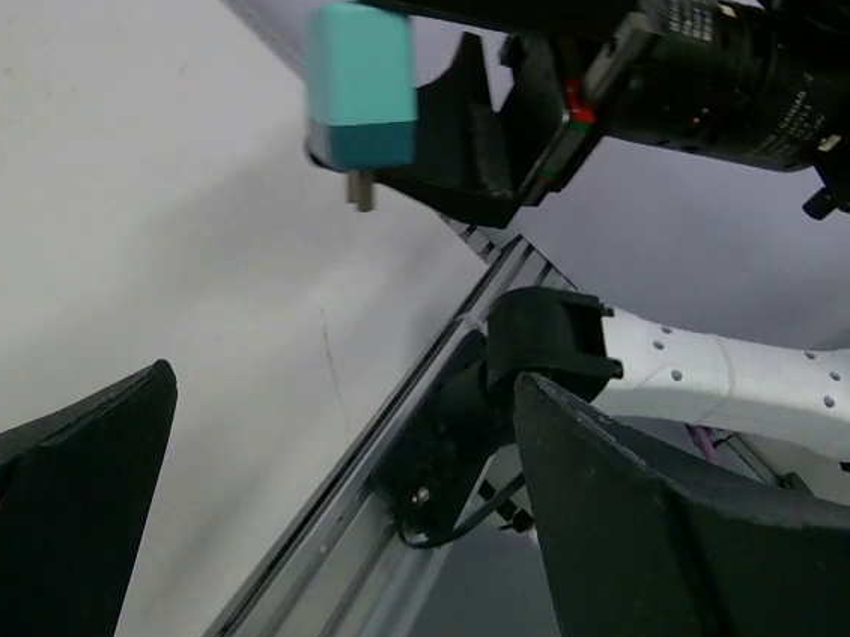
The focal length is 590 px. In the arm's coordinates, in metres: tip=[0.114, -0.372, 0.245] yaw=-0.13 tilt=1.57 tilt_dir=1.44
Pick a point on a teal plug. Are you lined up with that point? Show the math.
Teal plug: pixel (360, 53)
Where the gripper would land if lowered straight down: (122, 584)
Offset right in the picture ≈ -0.022 m, ignoring height (the point only appears right of the landing spot because of the viewpoint)
Offset up in the picture ≈ 0.077 m
Picture right, in the arm's axes = (cos(yaw), sin(yaw)) = (cos(-0.13), sin(-0.13)) = (0.992, -0.130)
Picture up, in the arm's axes = (-sin(yaw), cos(yaw)) = (0.130, 0.992)
Move = offset right * picture right + offset up * picture up = -0.022 * (0.992, -0.130) + 0.077 * (0.130, 0.992) = (-0.012, 0.079) m
Goal = tip + move = (0.114, -0.372) + (-0.012, 0.079) = (0.102, -0.293) m
Length of the move = sqrt((-0.012)^2 + 0.079^2) = 0.080 m
Lined up (within 0.02 m)? 0.080 >= 0.02, so no
